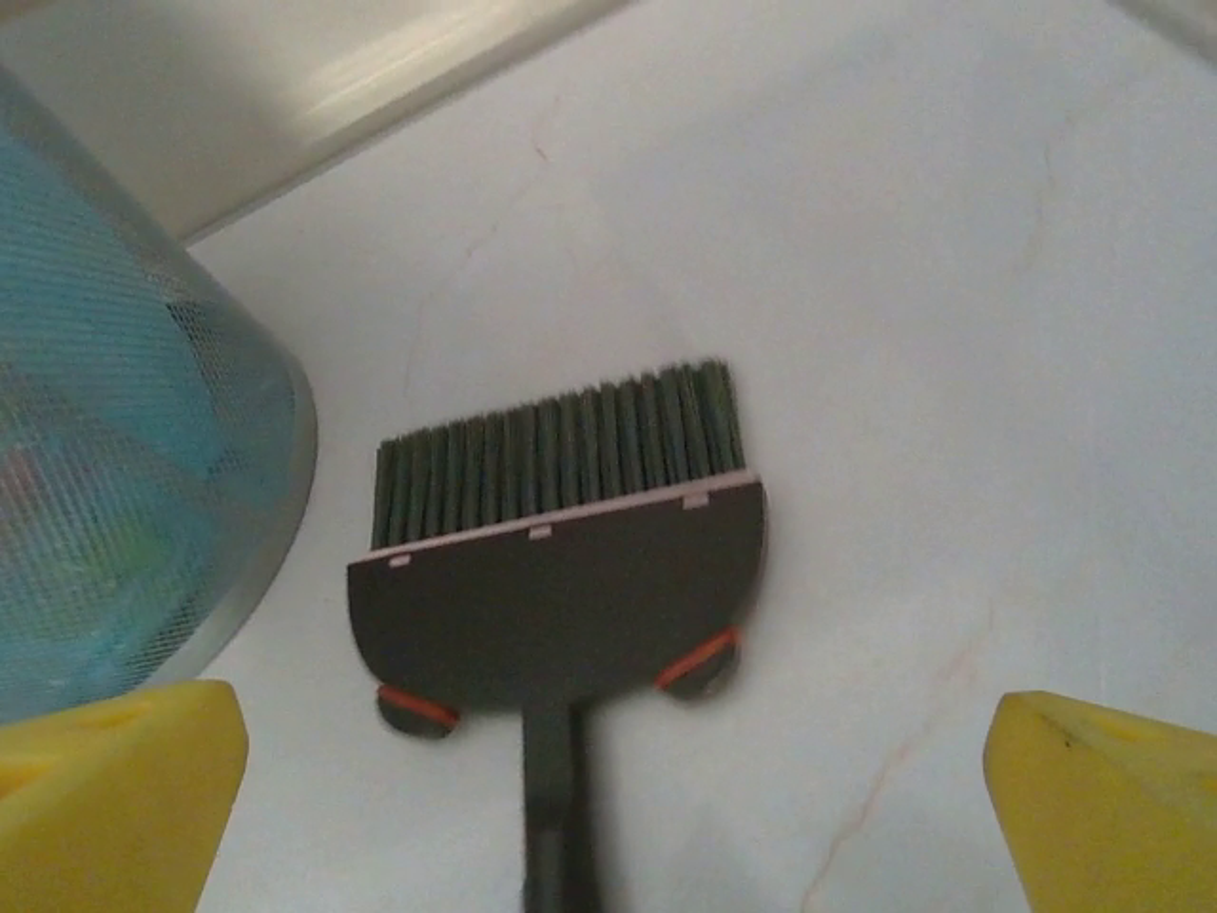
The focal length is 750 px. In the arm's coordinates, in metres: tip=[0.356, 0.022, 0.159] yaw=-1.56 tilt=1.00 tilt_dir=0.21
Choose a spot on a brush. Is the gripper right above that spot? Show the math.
Brush: at (561, 590)
Going straight down, the gripper lands at: (760, 805)
Error right in the picture ≈ -0.056 m
Error up in the picture ≈ 0.064 m
Picture right, in the arm's axes = (cos(yaw), sin(yaw)) = (cos(-1.56), sin(-1.56)) = (0.011, -1.000)
Picture up, in the arm's axes = (-sin(yaw), cos(yaw)) = (1.000, 0.011)
Move = error right × picture right + error up × picture up = -0.056 × (0.011, -1.000) + 0.064 × (1.000, 0.011) = (0.063, 0.057) m
Goal = tip + move = (0.356, 0.022) + (0.063, 0.057) = (0.419, 0.079) m
Distance to move = √(0.063² + 0.057²) = 0.085 m
Lined up (within 0.02 m)? 0.085 ≥ 0.02, so no
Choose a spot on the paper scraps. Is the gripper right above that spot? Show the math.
Paper scraps: at (86, 524)
Going straight down, the gripper lands at: (760, 805)
Error right in the picture ≈ -0.189 m
Error up in the picture ≈ 0.075 m
Picture right, in the arm's axes = (cos(yaw), sin(yaw)) = (cos(-1.56), sin(-1.56)) = (0.011, -1.000)
Picture up, in the arm's axes = (-sin(yaw), cos(yaw)) = (1.000, 0.011)
Move = error right × picture right + error up × picture up = -0.189 × (0.011, -1.000) + 0.075 × (1.000, 0.011) = (0.073, 0.190) m
Goal = tip + move = (0.356, 0.022) + (0.073, 0.190) = (0.429, 0.212) m
Distance to move = √(0.073² + 0.190²) = 0.204 m
Lined up (within 0.02 m)? 0.204 ≥ 0.02, so no
